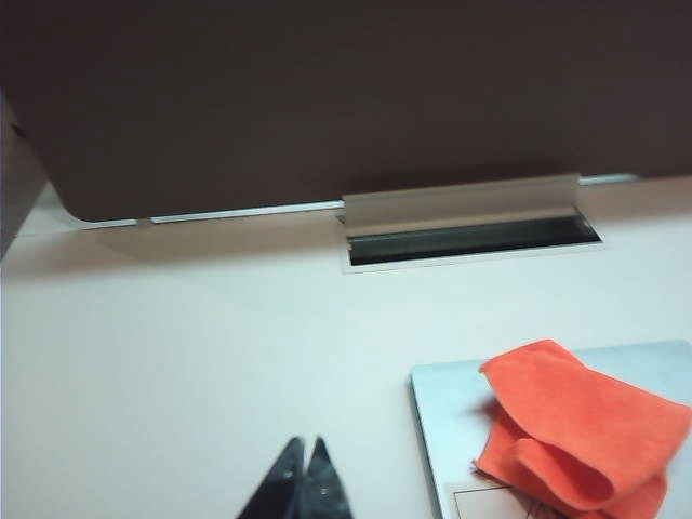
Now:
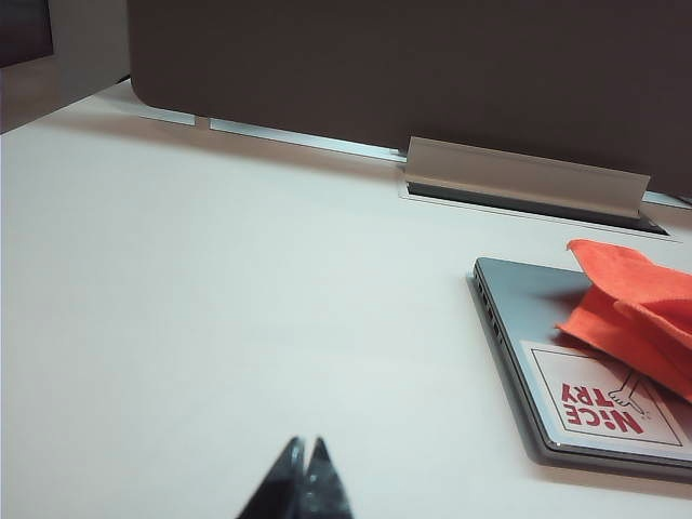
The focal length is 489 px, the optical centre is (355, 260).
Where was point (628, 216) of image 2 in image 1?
[565, 216]
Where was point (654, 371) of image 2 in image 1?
[552, 498]
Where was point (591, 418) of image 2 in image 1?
out of view
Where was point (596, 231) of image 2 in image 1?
[528, 262]
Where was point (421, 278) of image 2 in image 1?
[364, 400]
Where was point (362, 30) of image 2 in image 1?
[267, 117]
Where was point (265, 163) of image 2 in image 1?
[211, 265]
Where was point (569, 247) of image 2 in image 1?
[482, 369]
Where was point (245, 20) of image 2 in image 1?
[150, 134]
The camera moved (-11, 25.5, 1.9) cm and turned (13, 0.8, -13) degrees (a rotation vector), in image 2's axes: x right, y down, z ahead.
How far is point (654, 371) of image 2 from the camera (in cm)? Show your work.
In image 1: (552, 498)
Lens distortion: small
Corrected for the turn = (552, 498) rotated by (-13, -0.8, 13) degrees = (495, 700)
Shift in y = 700 - 371 = 329 px
Pixels from centre = 700 - 260 = 440 px
Depth = (focal length * move down - pixels from centre * move ahead) / shift = (489 * 25.5 - 440 * 1.9) / 329 = (12469.5 - 836) / 329 = 11633.5 / 329 = 35.4 cm
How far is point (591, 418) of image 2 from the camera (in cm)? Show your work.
In image 1: out of view, so can't triangulate
Depth by eye ~ 31.9 cm
